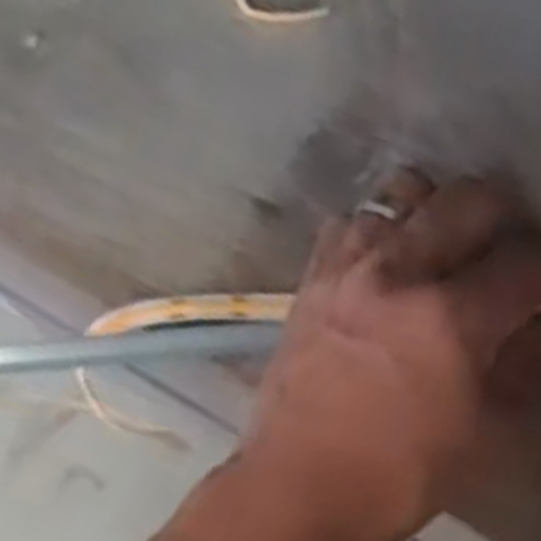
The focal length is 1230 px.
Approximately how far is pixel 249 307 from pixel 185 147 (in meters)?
0.071

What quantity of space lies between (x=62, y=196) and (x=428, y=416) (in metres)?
0.175

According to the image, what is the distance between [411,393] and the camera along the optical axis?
37.1 centimetres

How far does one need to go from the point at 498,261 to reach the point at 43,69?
0.639 feet

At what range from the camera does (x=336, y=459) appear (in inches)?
14.64

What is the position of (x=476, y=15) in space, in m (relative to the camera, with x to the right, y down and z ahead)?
(0.082, -0.102, 0.485)

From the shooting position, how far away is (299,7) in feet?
1.579

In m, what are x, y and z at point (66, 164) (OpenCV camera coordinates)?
(-0.078, -0.041, 0.473)

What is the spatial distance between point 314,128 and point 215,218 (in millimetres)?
52

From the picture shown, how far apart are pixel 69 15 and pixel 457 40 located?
0.154 m

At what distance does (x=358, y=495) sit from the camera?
37.2cm

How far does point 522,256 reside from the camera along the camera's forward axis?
416 mm

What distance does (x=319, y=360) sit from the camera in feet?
1.272

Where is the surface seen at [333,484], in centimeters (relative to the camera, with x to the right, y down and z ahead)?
(1.9, 6.4, 37.1)

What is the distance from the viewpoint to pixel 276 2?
18.96 inches

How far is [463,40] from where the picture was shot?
48.3 cm

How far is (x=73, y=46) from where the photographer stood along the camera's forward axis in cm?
48.0

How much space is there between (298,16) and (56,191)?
0.116 metres
